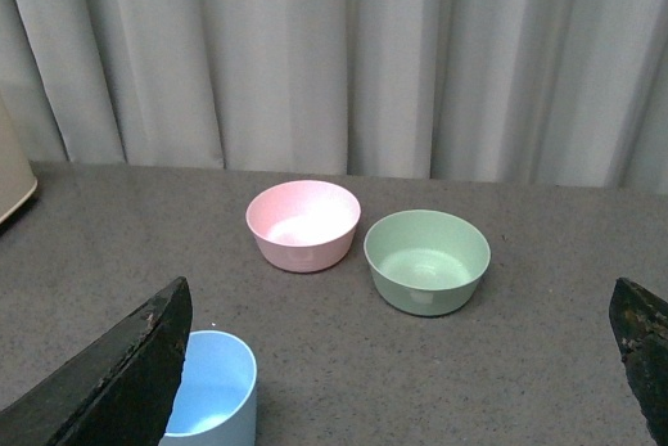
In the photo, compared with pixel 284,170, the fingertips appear lower.
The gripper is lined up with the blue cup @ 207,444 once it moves 9.1 cm left and 21.5 cm down.
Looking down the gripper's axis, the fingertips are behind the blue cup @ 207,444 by 10.3 cm.
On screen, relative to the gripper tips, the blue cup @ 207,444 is lower.
